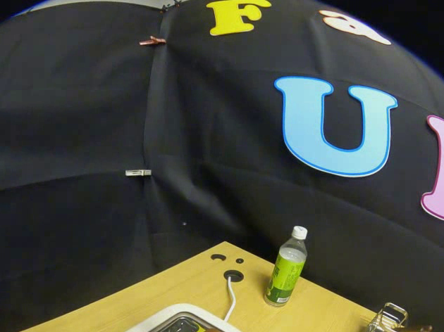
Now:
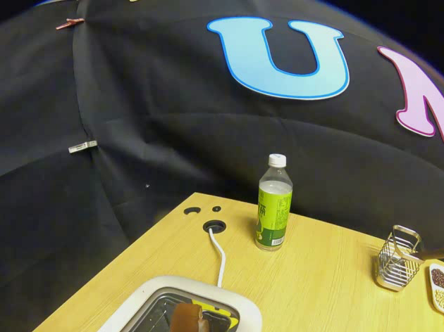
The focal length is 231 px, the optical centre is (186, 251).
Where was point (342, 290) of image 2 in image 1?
out of view
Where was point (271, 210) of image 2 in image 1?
[283, 273]
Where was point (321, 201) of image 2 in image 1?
[331, 271]
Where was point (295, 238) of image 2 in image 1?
[299, 300]
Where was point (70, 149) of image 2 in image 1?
[126, 172]
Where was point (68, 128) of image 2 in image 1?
[130, 151]
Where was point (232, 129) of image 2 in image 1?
[272, 191]
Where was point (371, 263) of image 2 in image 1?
[358, 331]
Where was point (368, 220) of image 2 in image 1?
[369, 292]
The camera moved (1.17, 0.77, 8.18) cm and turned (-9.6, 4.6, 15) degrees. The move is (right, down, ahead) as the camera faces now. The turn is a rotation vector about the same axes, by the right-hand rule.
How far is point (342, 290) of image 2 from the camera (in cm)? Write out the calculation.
Match in image 1: out of view, so can't triangulate
Depth by eye ≈ 34.5 cm
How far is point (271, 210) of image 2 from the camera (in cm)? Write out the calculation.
Match in image 1: (283, 273)
Lens distortion: too large to triangulate
Depth by eye ≈ 39.6 cm
